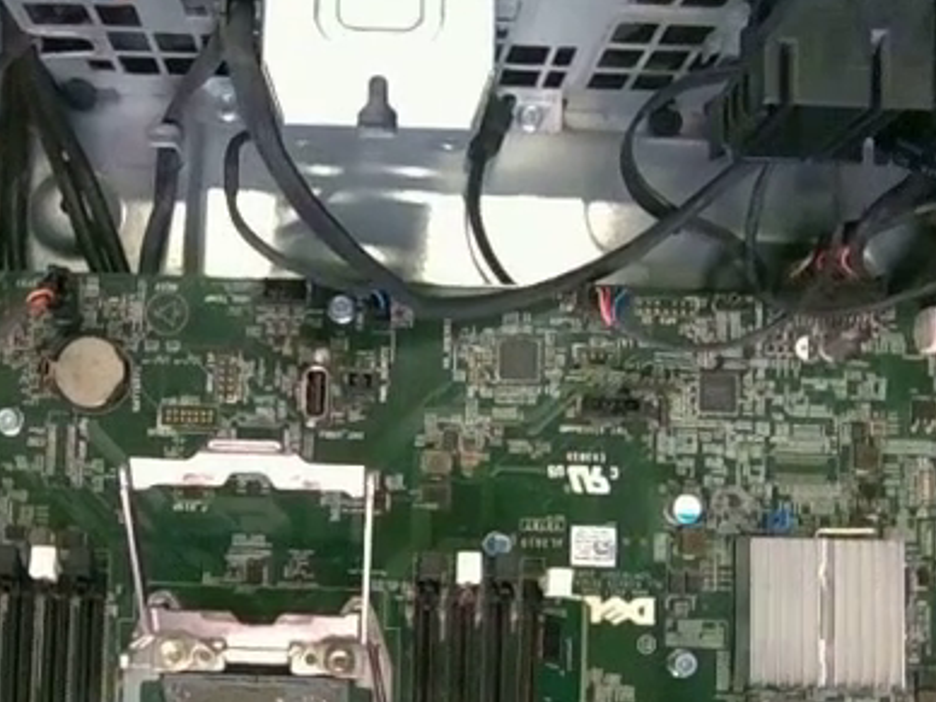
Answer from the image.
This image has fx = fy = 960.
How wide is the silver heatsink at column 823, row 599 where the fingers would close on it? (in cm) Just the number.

4.5

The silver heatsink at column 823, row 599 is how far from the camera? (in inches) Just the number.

10.4

